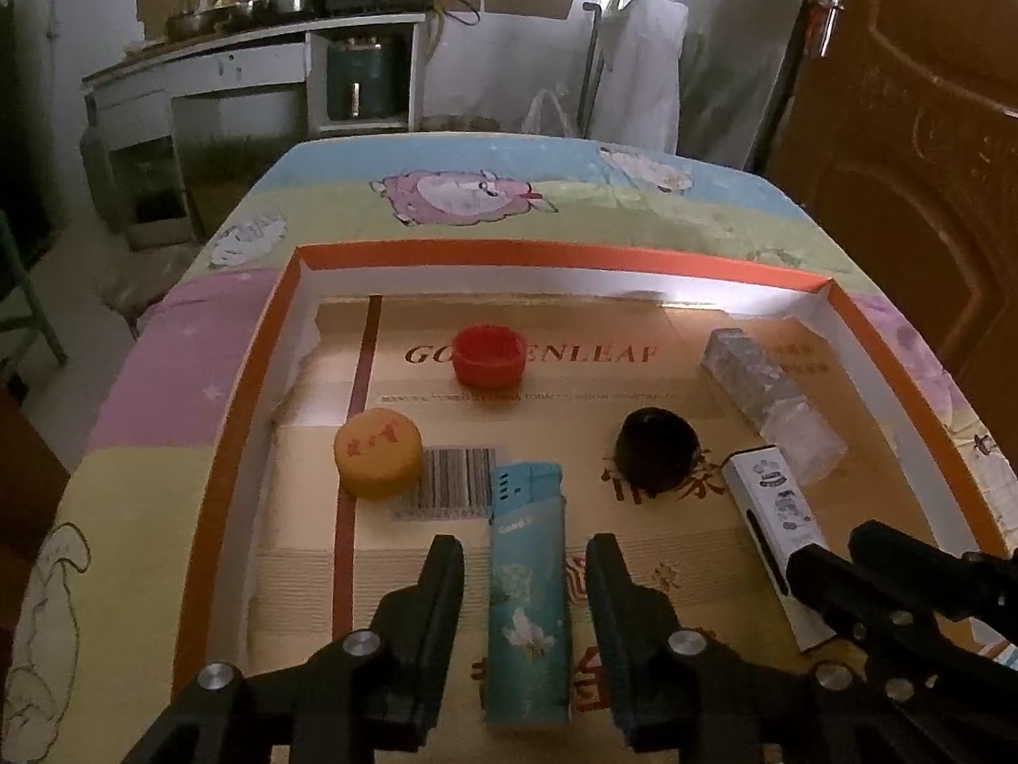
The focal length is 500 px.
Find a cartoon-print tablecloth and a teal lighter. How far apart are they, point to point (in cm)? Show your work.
Cartoon-print tablecloth: pixel (454, 198), depth ≈ 32.0 cm
Teal lighter: pixel (528, 608), depth ≈ 12.6 cm
Gap across the image ≈ 21.3 cm
Depth gap = 32.0 − 12.6 = 19.4 cm
Straight-line distance = √(gap across the image² + depth gap²) = √(21.3² + 19.4²) = 28.8 cm
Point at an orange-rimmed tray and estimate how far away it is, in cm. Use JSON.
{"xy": [229, 479], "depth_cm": 13.1}
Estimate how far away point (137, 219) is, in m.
1.310
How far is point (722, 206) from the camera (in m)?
0.385
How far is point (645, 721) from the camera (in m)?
0.066
